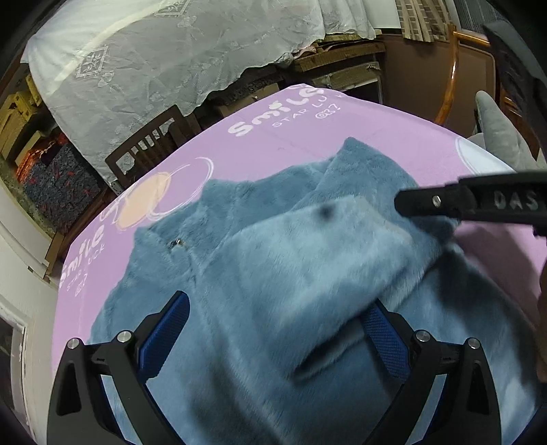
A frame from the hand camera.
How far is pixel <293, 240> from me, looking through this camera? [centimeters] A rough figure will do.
Roughly 14 cm from the viewpoint.
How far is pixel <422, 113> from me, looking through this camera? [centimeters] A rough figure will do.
Roughly 96 cm from the viewpoint.
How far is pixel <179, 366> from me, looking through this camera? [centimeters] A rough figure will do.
Roughly 13 cm from the viewpoint.
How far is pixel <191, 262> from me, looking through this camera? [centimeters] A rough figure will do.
Roughly 19 cm from the viewpoint.
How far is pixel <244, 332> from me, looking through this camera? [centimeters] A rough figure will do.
Roughly 14 cm from the viewpoint.
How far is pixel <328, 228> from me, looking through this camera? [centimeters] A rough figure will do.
Roughly 14 cm from the viewpoint.
